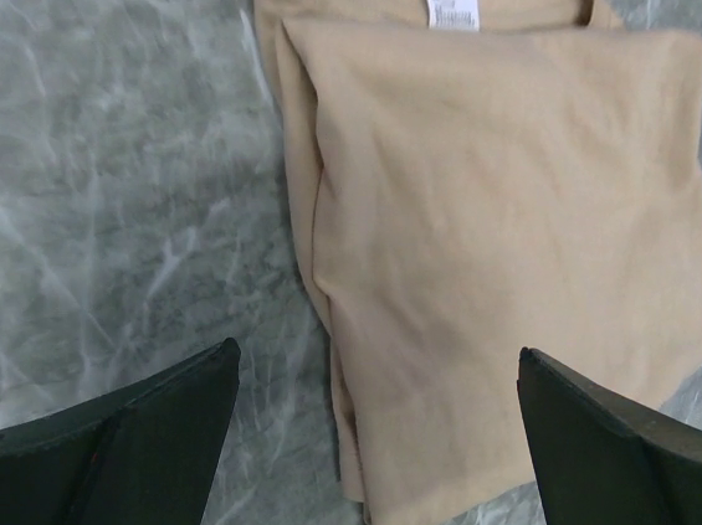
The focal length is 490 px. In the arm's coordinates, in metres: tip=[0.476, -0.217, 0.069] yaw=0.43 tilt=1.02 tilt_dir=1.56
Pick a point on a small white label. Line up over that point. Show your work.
Small white label: at (462, 15)
Spot straight below the gripper: (324, 345)
Gap right in the image: about 0.063 m
Gap up in the image: about 0.143 m
Image right, in the arm's axes = (cos(yaw), sin(yaw)) = (cos(0.43), sin(0.43)) = (0.909, 0.417)
Image up, in the arm's axes = (-sin(yaw), cos(yaw)) = (-0.417, 0.909)
Move = gap right * image right + gap up * image up = 0.063 * (0.909, 0.417) + 0.143 * (-0.417, 0.909) = (-0.002, 0.156) m
Goal = tip + move = (0.476, -0.217) + (-0.002, 0.156) = (0.474, -0.061) m
Length of the move = sqrt((-0.002)^2 + 0.156^2) = 0.156 m
Already lined up (within 0.02 m)? 0.156 >= 0.02, so no
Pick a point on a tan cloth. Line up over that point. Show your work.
Tan cloth: at (495, 189)
Spot straight below the gripper: (324, 345)
Gap right in the image: about 0.073 m
Gap up in the image: about 0.065 m
Image right, in the arm's axes = (cos(yaw), sin(yaw)) = (cos(0.43), sin(0.43)) = (0.909, 0.417)
Image up, in the arm's axes = (-sin(yaw), cos(yaw)) = (-0.417, 0.909)
Move = gap right * image right + gap up * image up = 0.073 * (0.909, 0.417) + 0.065 * (-0.417, 0.909) = (0.039, 0.090) m
Goal = tip + move = (0.476, -0.217) + (0.039, 0.090) = (0.515, -0.127) m
Length of the move = sqrt(0.039^2 + 0.090^2) = 0.098 m
Already lined up (within 0.02 m)? 0.098 >= 0.02, so no
